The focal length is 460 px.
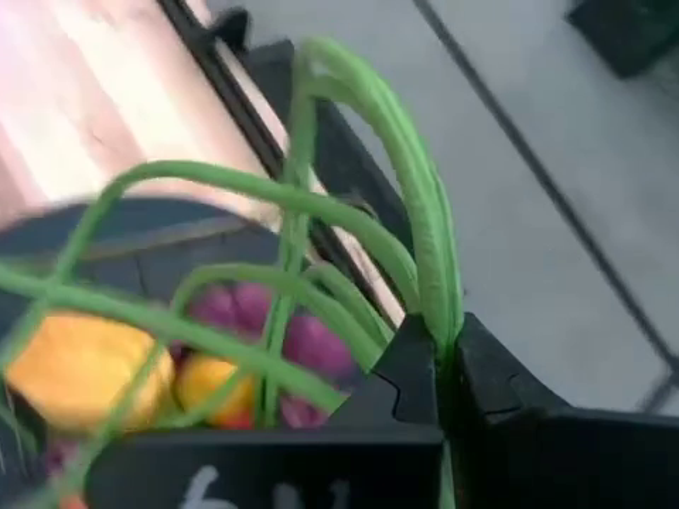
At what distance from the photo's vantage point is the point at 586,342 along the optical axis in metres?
1.608

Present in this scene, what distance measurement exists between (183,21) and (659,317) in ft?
6.631

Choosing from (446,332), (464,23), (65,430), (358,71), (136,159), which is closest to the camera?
(446,332)

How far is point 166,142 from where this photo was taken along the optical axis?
1.500 ft

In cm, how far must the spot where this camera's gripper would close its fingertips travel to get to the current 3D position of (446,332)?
1.7

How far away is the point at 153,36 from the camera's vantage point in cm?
49.0

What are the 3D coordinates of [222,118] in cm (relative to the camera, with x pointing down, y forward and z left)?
(-14.0, 48.4, 11.8)

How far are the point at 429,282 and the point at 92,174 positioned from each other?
1.351 feet

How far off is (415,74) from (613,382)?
1.372 metres

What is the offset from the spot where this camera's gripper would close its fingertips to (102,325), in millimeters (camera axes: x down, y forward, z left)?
(27, 200, 171)

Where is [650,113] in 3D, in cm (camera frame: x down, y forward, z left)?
(-71.7, 221.3, -158.1)

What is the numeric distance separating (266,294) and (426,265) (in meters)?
0.286

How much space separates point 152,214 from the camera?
0.428m

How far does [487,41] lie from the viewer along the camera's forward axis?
6.532ft

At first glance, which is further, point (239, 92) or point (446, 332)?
point (239, 92)

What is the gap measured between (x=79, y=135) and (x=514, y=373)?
462 mm

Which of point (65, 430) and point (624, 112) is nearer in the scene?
point (65, 430)

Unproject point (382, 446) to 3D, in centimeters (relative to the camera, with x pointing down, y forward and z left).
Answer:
(1.5, 3.5, -0.3)

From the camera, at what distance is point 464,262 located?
1552mm

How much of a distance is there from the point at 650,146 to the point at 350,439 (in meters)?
2.646

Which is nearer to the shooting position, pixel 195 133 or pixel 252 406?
pixel 252 406

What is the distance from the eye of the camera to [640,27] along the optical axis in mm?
2046

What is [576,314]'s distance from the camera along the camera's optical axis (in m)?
1.637

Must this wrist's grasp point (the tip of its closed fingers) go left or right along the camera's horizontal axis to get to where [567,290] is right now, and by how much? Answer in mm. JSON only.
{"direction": "right", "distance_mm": 839}

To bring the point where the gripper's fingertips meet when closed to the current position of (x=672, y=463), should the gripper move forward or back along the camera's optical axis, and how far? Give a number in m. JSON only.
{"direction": "back", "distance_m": 0.074}

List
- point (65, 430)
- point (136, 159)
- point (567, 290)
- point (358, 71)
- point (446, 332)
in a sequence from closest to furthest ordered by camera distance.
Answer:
point (446, 332) → point (358, 71) → point (65, 430) → point (136, 159) → point (567, 290)

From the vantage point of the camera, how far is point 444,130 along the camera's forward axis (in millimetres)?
1731
